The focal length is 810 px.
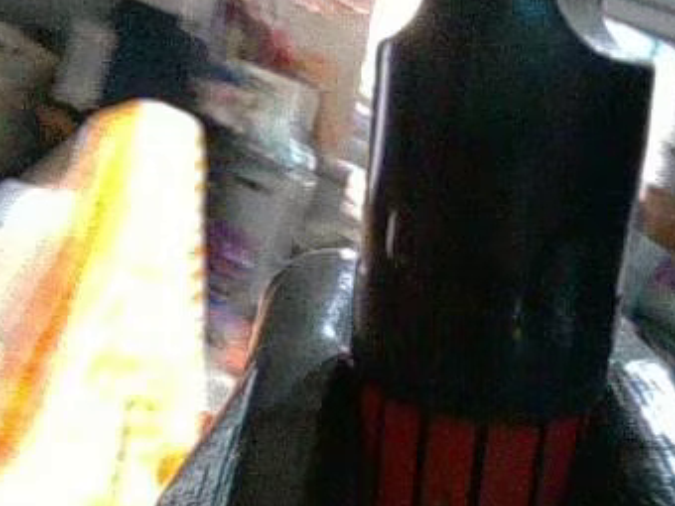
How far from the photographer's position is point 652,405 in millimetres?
63

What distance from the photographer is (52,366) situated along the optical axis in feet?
3.56

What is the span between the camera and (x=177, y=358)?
4.224 feet

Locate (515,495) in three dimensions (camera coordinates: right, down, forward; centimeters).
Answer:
(1.5, 2.0, 6.4)

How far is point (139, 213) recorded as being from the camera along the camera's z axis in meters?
1.15

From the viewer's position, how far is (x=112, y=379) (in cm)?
116.8

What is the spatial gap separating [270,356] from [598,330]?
0.095ft

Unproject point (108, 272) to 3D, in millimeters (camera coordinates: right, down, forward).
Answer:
(-311, 28, 1116)

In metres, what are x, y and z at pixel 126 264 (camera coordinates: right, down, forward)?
(-0.294, 0.017, 1.143)

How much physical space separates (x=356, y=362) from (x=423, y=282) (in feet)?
0.04

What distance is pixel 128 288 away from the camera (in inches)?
45.61

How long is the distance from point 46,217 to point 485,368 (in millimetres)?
1097

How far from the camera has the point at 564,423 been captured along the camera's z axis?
6.2 centimetres

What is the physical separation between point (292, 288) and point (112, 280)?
1.09m

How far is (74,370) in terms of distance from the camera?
1.10 meters

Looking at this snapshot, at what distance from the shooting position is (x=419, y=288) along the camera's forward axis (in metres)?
0.06
